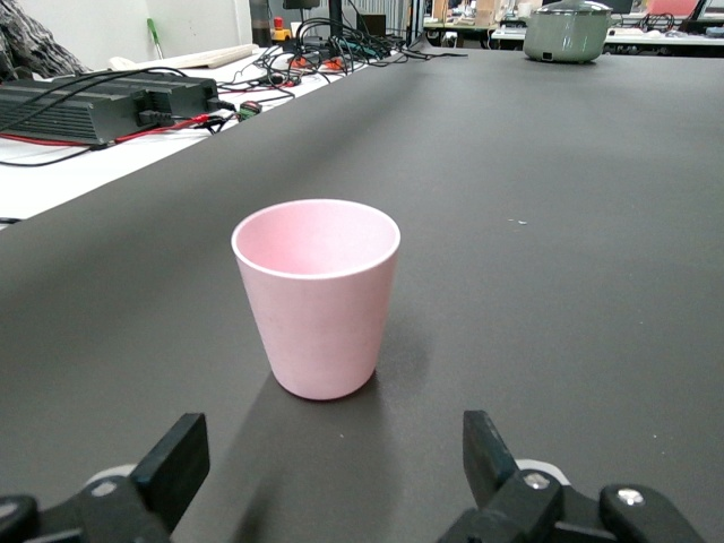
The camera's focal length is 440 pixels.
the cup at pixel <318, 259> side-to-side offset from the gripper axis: Left: 1.5 centimetres.
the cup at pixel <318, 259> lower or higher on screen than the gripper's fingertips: Higher.
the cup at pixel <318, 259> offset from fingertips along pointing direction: 8.0 centimetres.
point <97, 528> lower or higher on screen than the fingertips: Lower.
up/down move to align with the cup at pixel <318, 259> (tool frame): Up: 6.5 centimetres.
